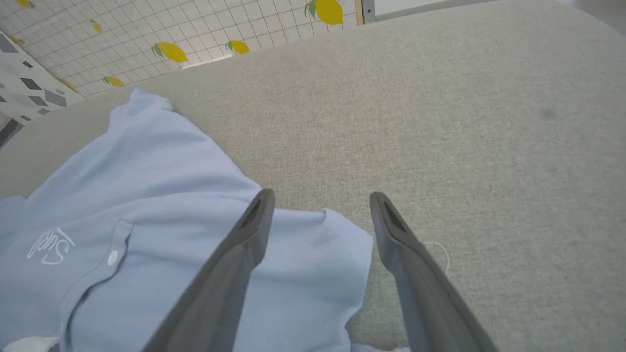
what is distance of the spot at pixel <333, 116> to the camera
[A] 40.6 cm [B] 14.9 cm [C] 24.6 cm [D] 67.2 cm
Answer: C
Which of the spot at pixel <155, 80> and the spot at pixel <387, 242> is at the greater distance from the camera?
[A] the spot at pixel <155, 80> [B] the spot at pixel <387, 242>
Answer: A
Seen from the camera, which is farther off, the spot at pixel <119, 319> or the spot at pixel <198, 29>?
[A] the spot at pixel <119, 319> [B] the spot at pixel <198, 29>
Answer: B
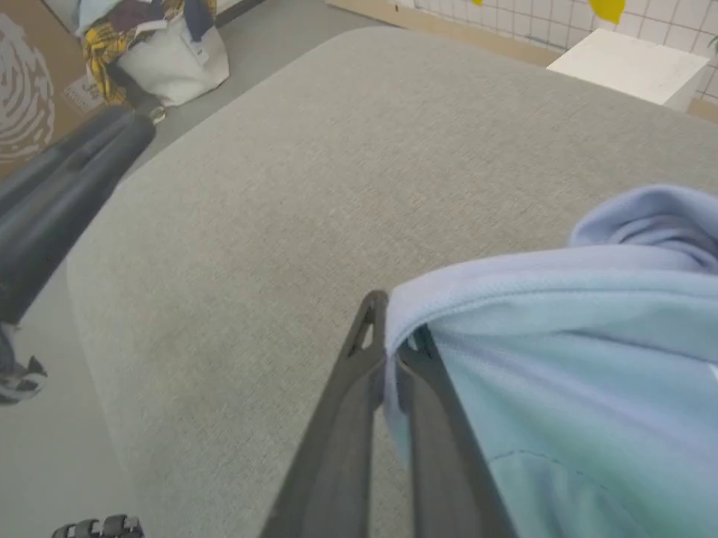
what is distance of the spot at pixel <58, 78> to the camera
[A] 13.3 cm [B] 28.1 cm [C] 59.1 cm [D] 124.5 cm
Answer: D
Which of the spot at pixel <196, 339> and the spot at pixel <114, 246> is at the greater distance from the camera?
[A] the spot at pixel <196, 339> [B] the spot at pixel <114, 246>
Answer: B
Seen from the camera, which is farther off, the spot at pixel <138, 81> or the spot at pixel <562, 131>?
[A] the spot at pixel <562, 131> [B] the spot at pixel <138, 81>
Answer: B
